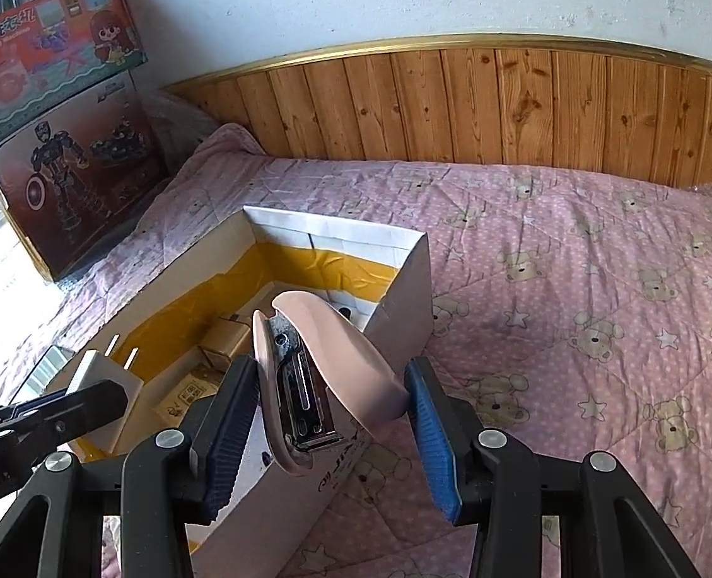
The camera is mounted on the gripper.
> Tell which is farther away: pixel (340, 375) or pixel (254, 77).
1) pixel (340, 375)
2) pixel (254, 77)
2)
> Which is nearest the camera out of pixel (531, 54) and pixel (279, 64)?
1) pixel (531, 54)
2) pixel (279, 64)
1)
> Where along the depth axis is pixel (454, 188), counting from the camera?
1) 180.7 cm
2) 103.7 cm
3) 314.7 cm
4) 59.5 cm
4)
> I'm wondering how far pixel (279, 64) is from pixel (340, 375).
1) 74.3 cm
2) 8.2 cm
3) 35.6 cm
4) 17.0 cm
1)
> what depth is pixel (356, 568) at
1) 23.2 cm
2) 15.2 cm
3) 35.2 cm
1)
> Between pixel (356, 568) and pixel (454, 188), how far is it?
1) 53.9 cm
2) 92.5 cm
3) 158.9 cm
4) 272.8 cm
1)
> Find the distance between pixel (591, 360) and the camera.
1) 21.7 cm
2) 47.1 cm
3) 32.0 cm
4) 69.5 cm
3)
